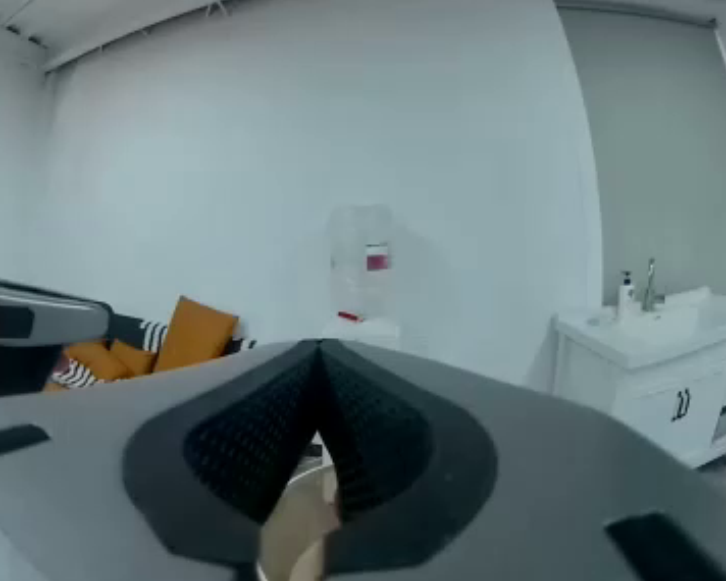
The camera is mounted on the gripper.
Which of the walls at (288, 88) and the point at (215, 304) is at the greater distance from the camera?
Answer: The point at (215, 304) is farther.
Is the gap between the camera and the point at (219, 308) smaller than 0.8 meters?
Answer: Nope.
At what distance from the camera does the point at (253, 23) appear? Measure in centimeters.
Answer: Estimated at 127.9 centimeters.
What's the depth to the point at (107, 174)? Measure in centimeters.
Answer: 158.4 centimeters.
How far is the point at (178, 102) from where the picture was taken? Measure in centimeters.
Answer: The camera is 142.8 centimeters from the point at (178, 102).
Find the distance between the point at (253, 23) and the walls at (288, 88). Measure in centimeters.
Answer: roughly 56.5 centimeters
